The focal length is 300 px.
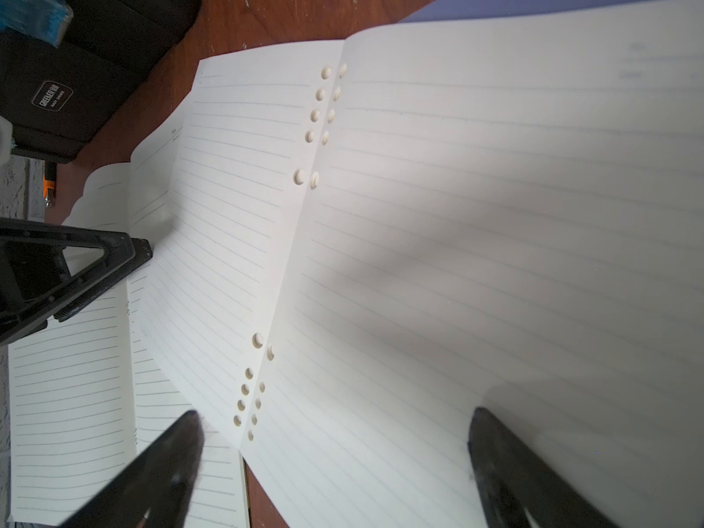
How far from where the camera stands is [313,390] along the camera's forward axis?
5.49 inches

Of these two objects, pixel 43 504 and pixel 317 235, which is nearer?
pixel 317 235

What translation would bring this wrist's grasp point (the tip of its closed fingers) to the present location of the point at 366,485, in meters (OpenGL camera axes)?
(0.009, -0.035, -0.027)

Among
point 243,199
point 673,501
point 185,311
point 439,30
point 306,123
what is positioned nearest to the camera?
point 673,501

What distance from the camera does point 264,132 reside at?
165 millimetres

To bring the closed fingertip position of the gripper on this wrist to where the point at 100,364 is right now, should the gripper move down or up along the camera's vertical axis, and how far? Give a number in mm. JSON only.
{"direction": "down", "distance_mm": 26}

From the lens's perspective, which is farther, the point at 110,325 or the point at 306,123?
the point at 110,325

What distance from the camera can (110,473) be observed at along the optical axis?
0.223 meters

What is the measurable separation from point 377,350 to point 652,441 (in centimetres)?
7.8

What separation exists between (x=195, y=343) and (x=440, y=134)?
0.183m

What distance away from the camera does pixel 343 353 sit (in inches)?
5.13

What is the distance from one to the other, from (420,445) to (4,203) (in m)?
0.812

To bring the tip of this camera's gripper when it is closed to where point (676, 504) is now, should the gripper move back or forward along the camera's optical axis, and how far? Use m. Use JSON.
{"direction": "back", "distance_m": 0.020}

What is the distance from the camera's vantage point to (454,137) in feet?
0.346

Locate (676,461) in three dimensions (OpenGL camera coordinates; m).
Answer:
(0.078, -0.044, -0.076)

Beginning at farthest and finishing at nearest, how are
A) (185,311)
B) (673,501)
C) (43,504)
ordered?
(43,504)
(185,311)
(673,501)

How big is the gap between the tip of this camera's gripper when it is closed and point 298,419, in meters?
0.057

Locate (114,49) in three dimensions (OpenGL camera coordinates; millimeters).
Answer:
(-202, 169, -239)

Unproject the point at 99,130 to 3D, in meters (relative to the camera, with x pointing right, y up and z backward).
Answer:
(-0.316, 0.156, -0.353)

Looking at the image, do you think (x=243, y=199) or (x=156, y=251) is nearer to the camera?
(x=243, y=199)

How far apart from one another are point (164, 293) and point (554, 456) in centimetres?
23.5

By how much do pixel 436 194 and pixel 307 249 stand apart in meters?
0.065

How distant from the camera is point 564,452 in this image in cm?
8.7

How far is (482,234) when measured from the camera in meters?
0.099

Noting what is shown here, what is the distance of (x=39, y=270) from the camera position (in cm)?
17.5

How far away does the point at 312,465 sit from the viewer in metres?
0.139

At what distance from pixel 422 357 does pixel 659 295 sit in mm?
66
